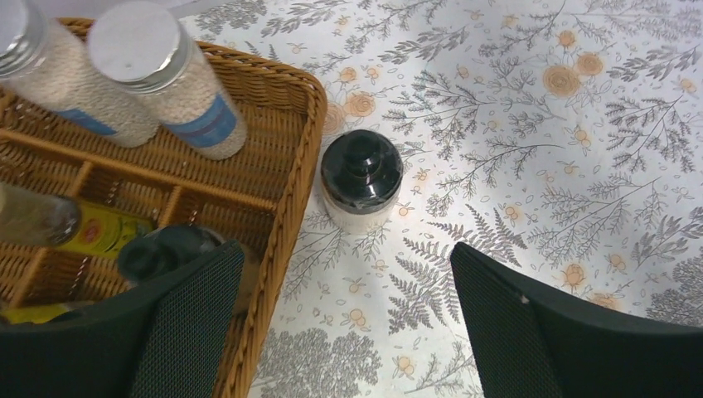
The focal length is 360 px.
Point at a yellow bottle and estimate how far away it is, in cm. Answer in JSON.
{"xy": [62, 223], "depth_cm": 22.9}
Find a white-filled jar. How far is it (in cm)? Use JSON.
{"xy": [145, 53], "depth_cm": 21.3}
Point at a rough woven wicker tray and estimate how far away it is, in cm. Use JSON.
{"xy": [240, 195], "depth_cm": 29.3}
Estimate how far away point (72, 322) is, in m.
0.067
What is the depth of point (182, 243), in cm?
21.9
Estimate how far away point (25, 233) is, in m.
0.211
